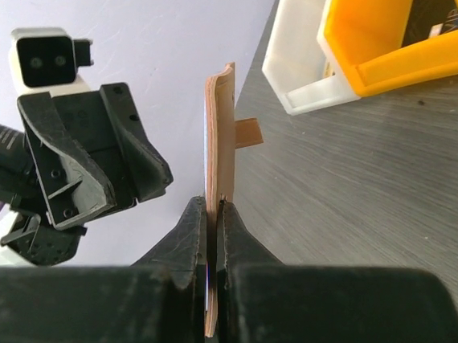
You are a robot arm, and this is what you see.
**Question:** 100 millimeters forward along the gripper axis — would that still leave it short of the black VIP card @ 435,18?
**Answer:** Yep

**Question:** is the gripper right of the white plastic bin @ 308,91
**Answer:** Nope

**Question:** Which direction and how far sideways to align the fingertips with the black VIP card @ 435,18? Measure in mm. Roughly is fine.
**Answer:** Right 177 millimeters

